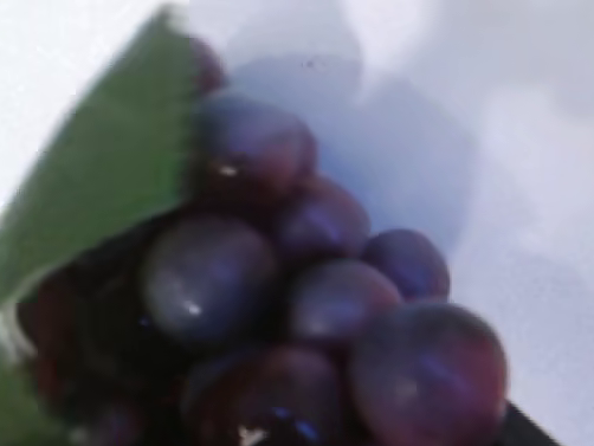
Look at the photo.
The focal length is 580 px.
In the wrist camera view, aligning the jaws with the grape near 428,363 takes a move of 1.1 cm to the right and 3.2 cm up.
